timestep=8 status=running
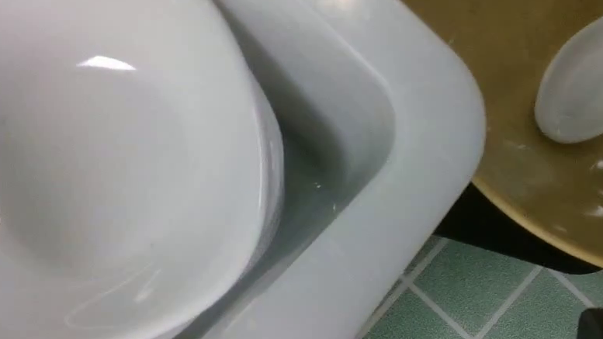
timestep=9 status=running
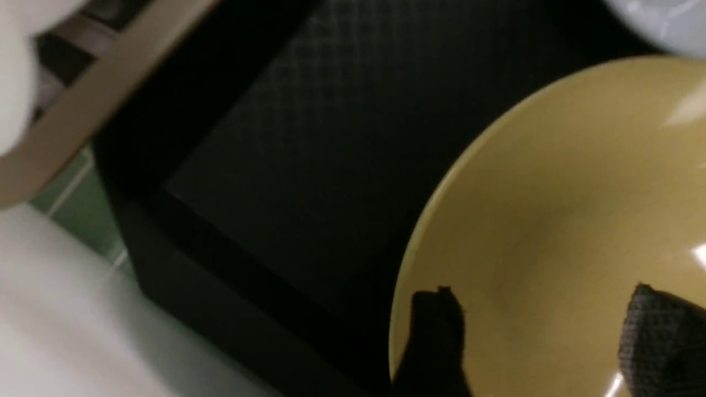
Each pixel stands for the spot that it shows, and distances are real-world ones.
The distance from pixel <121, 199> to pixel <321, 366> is 0.12 meters.
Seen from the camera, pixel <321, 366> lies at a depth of 0.23 meters.
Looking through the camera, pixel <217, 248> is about 0.24 meters away.
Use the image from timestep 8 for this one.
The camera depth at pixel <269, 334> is 0.18 meters.
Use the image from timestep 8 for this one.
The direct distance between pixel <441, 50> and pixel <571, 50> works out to 0.13 meters.
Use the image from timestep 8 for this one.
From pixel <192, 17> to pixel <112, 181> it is 0.06 meters.
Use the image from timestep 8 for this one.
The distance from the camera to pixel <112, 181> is 0.25 meters.
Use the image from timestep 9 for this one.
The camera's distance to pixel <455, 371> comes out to 0.09 meters.
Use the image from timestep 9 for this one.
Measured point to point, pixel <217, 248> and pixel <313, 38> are 0.11 meters apart.
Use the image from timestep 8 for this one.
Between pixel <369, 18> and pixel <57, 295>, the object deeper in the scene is pixel <57, 295>.
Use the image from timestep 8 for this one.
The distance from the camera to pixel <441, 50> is 0.18 meters.
